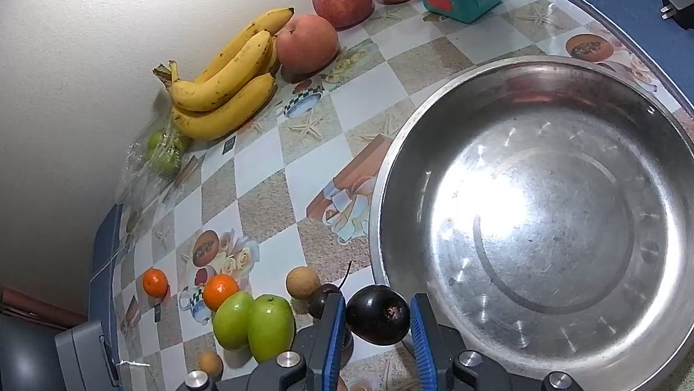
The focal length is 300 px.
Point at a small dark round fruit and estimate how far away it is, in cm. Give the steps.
Location: (377, 312)
Edge pixels: (364, 339), (394, 290)
Size in the image = √((394 - 364)² + (339 - 290)²) = 57 px
Real size ≈ 2.5 cm
Depth = focal length · real size / size in the image = 300 · 2.5 / 57 = 13.2 cm
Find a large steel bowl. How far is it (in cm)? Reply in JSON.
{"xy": [541, 196], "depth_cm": 17.9}
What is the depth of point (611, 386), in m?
0.11
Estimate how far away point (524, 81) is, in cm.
18.3
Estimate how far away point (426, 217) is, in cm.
20.2
